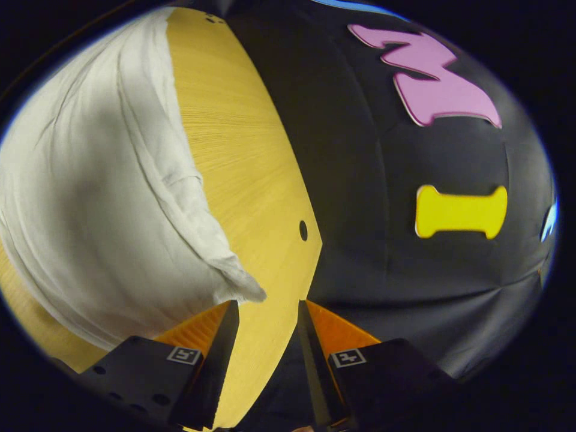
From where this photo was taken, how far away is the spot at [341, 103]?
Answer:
37.7 cm
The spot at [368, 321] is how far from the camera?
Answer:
54.5 cm
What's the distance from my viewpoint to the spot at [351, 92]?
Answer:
34.7 cm
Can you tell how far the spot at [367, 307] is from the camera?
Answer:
58.8 cm
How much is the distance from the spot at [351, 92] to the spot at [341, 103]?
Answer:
4.2 cm
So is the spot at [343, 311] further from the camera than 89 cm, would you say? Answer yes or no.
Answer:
no
